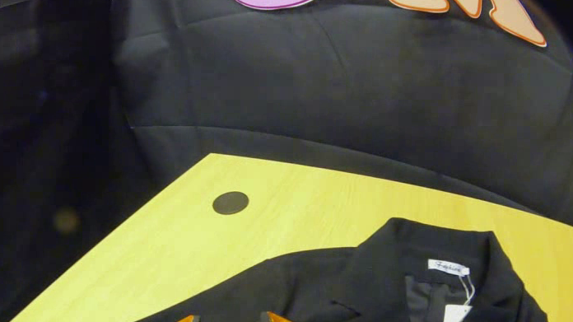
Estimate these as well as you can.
Q: Is the camera more than 300mm away from the surface at (89, 54)?
A: yep
Q: Has the surface at (28, 139) got more than 300mm of space between it and the camera?
A: yep
Q: Please report the distance between the lens and the surface at (161, 207).
A: Its depth is about 328mm.
Q: the camera and the surface at (388, 187) more than 700mm apart?
A: nope
Q: camera to the surface at (211, 131) distance pls
A: Its depth is about 724mm.
Q: Which one is more in the foreground, the surface at (7, 109) or the surface at (180, 116)?
A: Pretty sure it's the surface at (7, 109).
